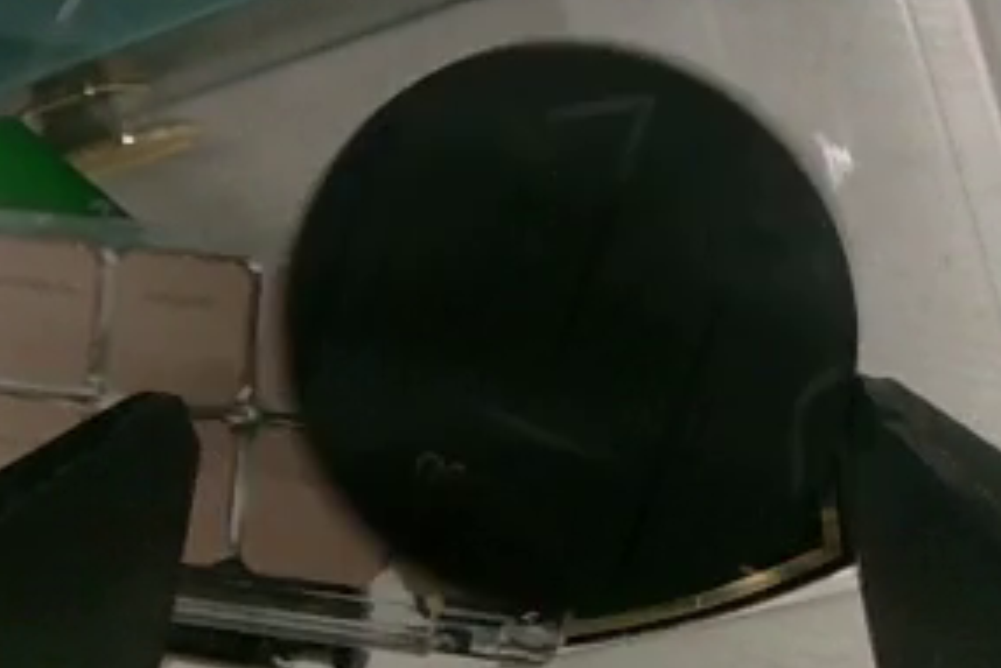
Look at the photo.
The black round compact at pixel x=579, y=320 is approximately 6.7 cm in width.
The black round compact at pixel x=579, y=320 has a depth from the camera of 15.9 cm.
